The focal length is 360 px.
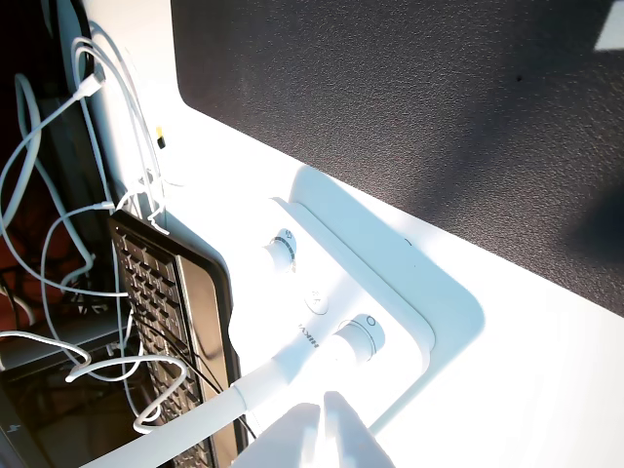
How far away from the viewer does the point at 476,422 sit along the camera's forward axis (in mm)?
103

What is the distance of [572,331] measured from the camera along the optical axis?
0.250 ft

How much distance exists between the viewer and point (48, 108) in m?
0.351

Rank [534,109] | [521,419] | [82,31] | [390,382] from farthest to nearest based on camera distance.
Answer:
[82,31] → [390,382] → [521,419] → [534,109]

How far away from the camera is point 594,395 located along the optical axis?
0.076m

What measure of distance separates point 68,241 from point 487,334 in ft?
1.456

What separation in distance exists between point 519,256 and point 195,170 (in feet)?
0.598

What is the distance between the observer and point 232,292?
229mm

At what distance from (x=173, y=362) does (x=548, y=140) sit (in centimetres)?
30.9

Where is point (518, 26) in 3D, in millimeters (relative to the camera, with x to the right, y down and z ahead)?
(39, -42, 67)

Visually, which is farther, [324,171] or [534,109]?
[324,171]

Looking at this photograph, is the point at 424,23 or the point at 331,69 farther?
the point at 331,69

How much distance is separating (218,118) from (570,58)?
0.478ft

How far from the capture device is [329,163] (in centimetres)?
12.1

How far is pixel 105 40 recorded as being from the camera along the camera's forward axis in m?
0.270

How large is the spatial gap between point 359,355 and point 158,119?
203mm

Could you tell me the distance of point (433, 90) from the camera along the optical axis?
8.4 cm

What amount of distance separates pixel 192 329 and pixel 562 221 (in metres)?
0.241

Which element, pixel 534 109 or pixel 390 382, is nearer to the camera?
pixel 534 109

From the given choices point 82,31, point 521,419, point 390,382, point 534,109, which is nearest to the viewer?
point 534,109

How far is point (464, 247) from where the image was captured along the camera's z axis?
0.090 meters

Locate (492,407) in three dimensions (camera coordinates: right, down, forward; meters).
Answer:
(0.051, 0.039, 0.097)

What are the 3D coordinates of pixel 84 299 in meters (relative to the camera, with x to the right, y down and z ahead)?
(-0.259, 0.051, 0.445)
